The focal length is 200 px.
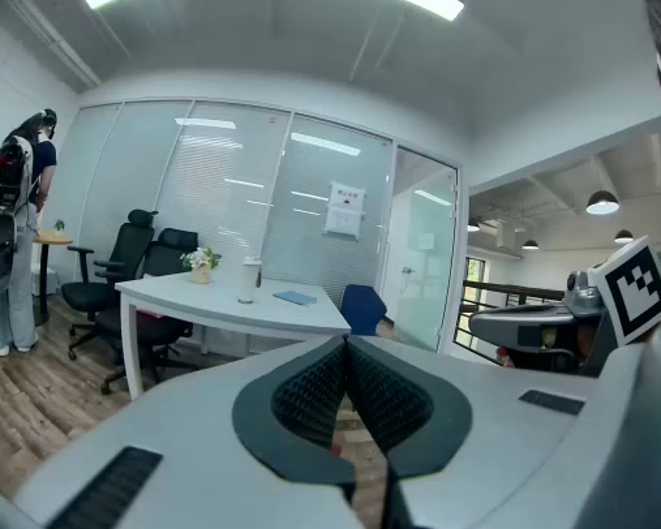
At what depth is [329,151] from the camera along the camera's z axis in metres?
1.162

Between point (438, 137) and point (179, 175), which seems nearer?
point (179, 175)

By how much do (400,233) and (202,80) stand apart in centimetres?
197.8

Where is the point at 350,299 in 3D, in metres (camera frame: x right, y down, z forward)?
(0.118, 0.213, 1.196)

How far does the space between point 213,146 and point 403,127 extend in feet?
4.509

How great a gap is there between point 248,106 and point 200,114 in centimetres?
35.7

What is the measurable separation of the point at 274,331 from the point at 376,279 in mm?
850

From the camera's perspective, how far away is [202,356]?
1150 mm

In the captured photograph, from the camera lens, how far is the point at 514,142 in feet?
3.396

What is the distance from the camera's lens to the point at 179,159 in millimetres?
1029

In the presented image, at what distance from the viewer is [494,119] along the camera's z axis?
3.988 ft

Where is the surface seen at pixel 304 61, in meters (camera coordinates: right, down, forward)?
(-0.232, -1.570, 1.073)

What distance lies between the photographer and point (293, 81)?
108.0 centimetres

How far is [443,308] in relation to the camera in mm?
1559

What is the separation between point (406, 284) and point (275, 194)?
1205mm

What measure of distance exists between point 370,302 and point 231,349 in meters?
0.948

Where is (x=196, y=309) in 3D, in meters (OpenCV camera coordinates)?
(-0.408, 0.144, 0.540)

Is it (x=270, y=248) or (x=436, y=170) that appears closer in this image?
(x=270, y=248)

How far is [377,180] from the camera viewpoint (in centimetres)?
121.8

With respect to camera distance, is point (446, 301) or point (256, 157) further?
point (446, 301)

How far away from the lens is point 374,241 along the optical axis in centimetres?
125.3
